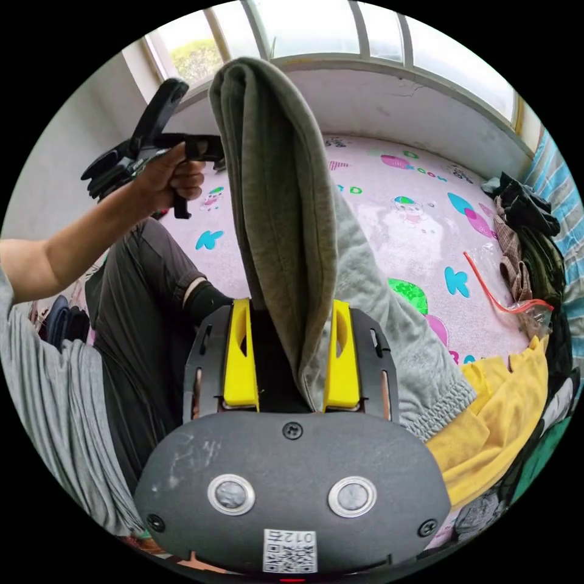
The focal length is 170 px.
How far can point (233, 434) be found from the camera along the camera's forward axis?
0.041 metres

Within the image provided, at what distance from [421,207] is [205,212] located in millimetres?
915

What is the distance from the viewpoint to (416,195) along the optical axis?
0.479 m

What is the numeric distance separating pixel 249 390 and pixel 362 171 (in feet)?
2.764

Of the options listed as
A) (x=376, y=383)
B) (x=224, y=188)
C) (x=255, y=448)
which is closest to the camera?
(x=255, y=448)

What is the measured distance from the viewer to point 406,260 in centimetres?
37.8

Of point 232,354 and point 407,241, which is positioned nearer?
point 232,354

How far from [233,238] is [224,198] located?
312mm

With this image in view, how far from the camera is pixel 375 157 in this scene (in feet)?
2.066

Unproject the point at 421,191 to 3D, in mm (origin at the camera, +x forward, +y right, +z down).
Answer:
(484, 510, -420)

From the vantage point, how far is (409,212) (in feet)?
1.485

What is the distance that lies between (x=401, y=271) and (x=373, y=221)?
0.192 meters

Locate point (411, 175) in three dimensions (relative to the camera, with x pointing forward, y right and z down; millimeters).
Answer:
(532, 524, -539)

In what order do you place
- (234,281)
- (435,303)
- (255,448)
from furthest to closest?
(234,281) > (435,303) > (255,448)

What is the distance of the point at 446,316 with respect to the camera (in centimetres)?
30.0

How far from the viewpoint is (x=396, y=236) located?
16.31 inches

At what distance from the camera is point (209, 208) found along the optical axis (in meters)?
0.704

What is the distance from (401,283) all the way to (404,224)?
223mm

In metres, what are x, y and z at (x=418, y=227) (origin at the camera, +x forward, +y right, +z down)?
(0.422, 0.391, -0.216)

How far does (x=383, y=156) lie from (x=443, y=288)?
762 millimetres

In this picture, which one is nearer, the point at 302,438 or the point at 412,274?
the point at 302,438

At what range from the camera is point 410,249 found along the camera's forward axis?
15.36 inches

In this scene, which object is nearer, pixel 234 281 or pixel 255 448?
pixel 255 448
